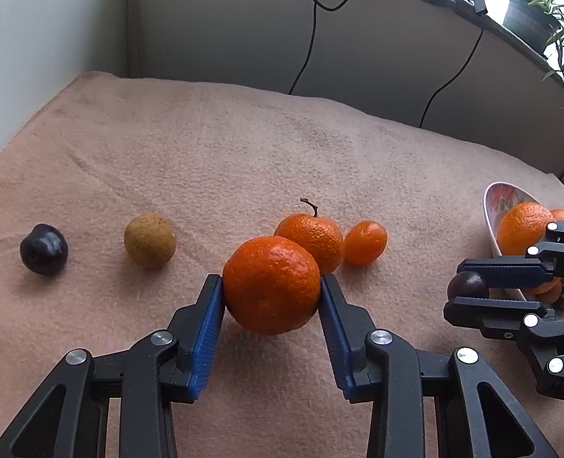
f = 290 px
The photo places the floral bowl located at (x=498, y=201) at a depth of 22 centimeters.
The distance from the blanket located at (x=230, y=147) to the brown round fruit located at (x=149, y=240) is 11 centimeters.
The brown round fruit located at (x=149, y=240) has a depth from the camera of 13 centimeters.
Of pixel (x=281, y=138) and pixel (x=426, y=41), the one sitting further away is pixel (x=426, y=41).
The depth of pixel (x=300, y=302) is 11 centimeters.
